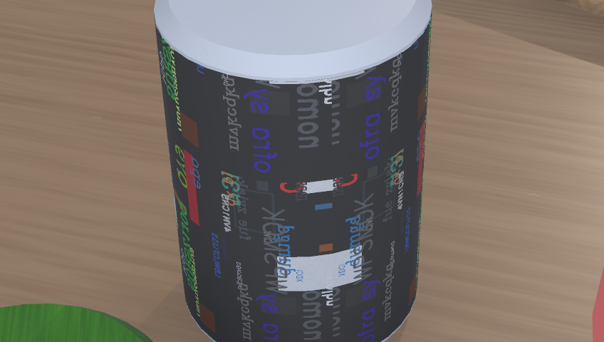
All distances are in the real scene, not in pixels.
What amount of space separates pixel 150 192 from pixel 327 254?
11.7 centimetres

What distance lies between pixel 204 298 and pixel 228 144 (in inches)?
2.53

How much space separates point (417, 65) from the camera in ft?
1.026

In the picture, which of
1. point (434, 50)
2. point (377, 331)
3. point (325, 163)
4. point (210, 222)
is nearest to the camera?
point (325, 163)

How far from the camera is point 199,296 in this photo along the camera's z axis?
0.358 m

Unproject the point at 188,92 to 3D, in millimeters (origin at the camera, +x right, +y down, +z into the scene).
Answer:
(-29, -20, 309)

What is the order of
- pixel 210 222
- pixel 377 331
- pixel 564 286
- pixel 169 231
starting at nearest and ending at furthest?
1. pixel 210 222
2. pixel 377 331
3. pixel 564 286
4. pixel 169 231

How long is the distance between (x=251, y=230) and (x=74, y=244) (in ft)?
0.339

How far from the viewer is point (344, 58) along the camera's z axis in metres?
0.295

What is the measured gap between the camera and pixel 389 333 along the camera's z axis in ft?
1.191

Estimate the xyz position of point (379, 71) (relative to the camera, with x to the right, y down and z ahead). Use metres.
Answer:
(0.019, -0.025, 0.300)

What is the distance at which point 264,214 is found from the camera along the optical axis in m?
0.321

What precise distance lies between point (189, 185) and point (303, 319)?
5.1cm

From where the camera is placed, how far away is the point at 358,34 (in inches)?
11.83

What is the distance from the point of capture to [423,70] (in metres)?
0.319

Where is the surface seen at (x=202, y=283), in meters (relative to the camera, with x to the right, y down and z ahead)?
(-0.029, 0.033, 0.353)

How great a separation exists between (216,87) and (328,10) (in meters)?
0.036

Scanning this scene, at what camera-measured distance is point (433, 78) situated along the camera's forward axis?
0.482m

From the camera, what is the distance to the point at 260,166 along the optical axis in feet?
1.020

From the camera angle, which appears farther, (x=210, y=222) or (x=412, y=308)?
(x=412, y=308)

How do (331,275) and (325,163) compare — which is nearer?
(325,163)

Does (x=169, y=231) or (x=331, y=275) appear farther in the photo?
(x=169, y=231)
